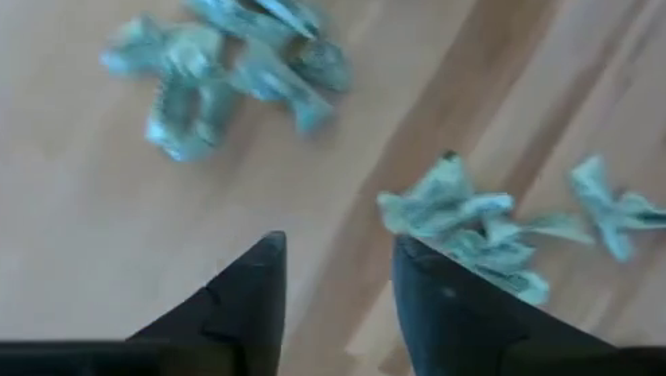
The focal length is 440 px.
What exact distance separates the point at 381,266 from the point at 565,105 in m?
0.144

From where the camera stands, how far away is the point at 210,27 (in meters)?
0.220

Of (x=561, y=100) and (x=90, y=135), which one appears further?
(x=561, y=100)

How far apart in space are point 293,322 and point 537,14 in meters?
0.225

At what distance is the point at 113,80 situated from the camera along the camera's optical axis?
0.711 ft

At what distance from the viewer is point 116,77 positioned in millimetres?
217

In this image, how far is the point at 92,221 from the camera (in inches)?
8.75

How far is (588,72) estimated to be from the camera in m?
0.264

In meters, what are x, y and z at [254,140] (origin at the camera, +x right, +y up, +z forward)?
(-0.042, 0.025, 0.233)

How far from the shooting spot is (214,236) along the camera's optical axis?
0.235m

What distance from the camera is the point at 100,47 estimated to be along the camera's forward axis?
21.4cm

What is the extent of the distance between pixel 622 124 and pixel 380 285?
17.6cm

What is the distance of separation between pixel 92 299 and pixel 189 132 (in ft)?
0.349

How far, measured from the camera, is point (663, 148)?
279 millimetres

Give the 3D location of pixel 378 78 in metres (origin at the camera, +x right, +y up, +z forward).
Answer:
(0.025, 0.060, 0.242)

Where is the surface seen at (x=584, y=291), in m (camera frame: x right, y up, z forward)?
(0.156, -0.064, 0.280)

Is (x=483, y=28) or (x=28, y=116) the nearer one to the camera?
(x=28, y=116)

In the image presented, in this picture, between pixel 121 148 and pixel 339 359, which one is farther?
pixel 339 359

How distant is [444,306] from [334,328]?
18.6 centimetres

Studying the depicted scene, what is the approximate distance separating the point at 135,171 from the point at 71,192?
34 mm

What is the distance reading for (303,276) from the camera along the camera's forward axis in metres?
0.246
